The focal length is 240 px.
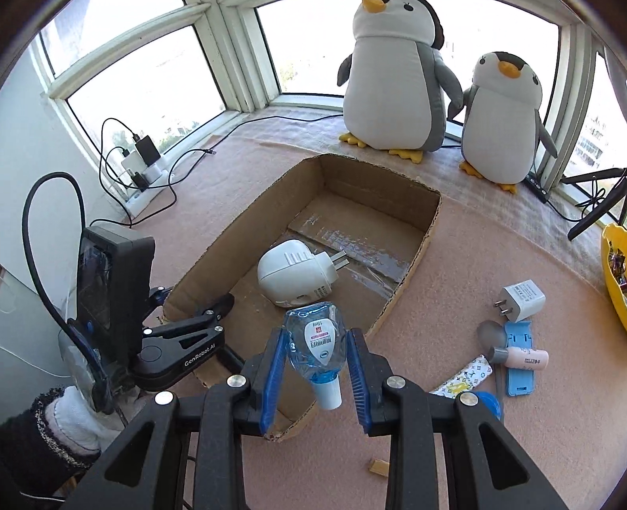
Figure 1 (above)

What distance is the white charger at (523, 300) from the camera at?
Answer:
I'd estimate 16.9 centimetres.
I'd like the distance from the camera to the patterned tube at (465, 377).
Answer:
I'd estimate 16.4 centimetres.
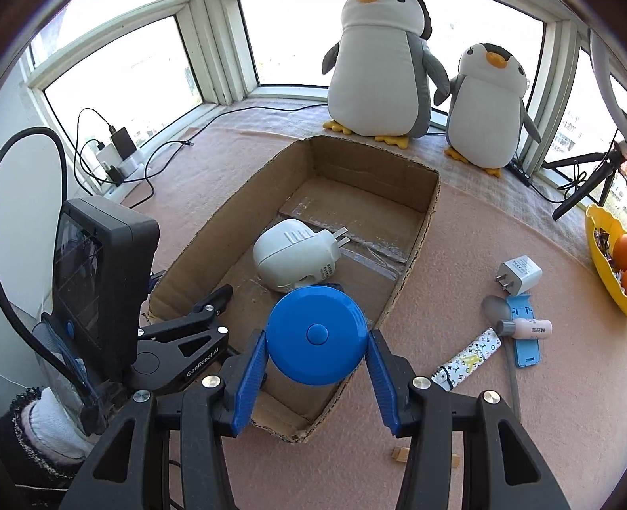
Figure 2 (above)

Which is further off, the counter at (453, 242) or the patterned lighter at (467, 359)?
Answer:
My answer is the counter.
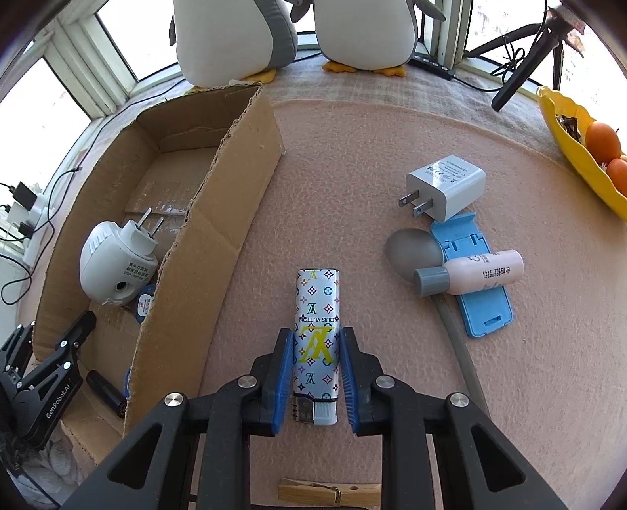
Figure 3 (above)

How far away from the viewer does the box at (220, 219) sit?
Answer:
The box at (220, 219) sits about 12.1 centimetres away.
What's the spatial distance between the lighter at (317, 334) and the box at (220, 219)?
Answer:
7.6 centimetres
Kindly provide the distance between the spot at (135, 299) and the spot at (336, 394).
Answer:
Just about 16.0 centimetres.
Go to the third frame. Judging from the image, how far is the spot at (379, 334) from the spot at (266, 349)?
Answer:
approx 6.5 centimetres
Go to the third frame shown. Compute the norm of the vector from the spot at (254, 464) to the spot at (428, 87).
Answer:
Roughly 38.8 centimetres.
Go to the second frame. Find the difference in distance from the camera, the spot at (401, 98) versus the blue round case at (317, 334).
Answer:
18.9 centimetres more distance.
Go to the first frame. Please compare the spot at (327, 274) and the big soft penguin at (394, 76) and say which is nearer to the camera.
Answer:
The spot at (327, 274) is in front.
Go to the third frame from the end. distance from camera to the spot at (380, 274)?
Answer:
Around 24.2 centimetres.
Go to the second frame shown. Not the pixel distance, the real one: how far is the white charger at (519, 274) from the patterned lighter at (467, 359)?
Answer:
My estimate is 10.3 centimetres.
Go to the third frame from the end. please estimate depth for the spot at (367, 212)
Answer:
I'd estimate 29.2 centimetres.
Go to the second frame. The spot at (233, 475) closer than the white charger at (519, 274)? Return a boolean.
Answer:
true
